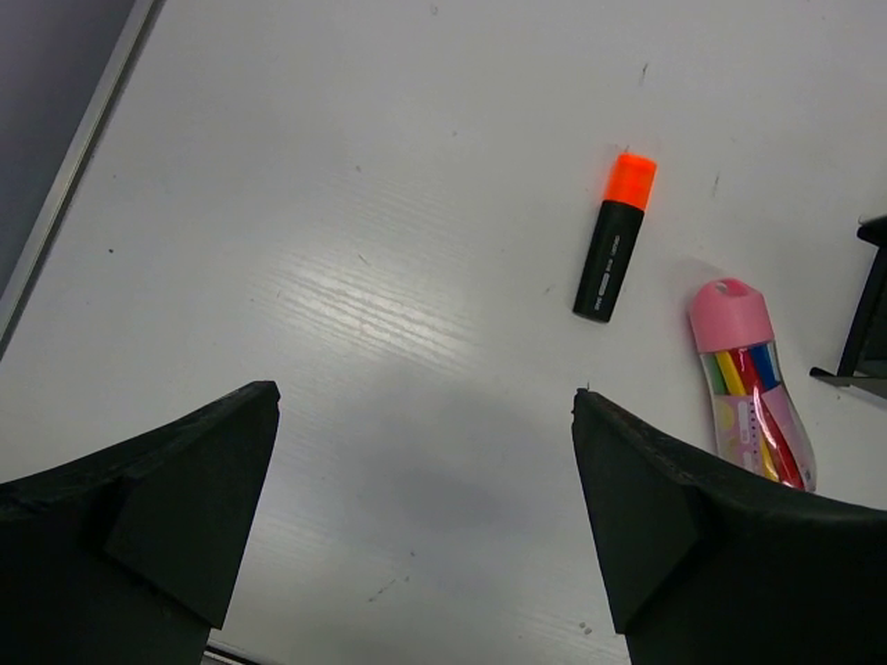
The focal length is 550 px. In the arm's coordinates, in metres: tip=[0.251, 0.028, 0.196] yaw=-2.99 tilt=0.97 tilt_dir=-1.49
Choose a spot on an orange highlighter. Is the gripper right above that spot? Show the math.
Orange highlighter: at (629, 187)
Going straight down, the gripper lands at: (406, 391)
Error right in the image ≈ 0.135 m
Error up in the image ≈ 0.125 m
Image right, in the arm's axes = (cos(yaw), sin(yaw)) = (cos(-2.99), sin(-2.99)) = (-0.989, -0.151)
Image up, in the arm's axes = (-sin(yaw), cos(yaw)) = (0.151, -0.989)
Move = error right × image right + error up × image up = 0.135 × (-0.989, -0.151) + 0.125 × (0.151, -0.989) = (-0.115, -0.144) m
New position = tip + move = (0.251, 0.028) + (-0.115, -0.144) = (0.136, -0.116) m
Distance to move = √((-0.115)² + (-0.144)²) = 0.184 m
Lined up (within 0.02 m)? 0.184 ≥ 0.02, so no
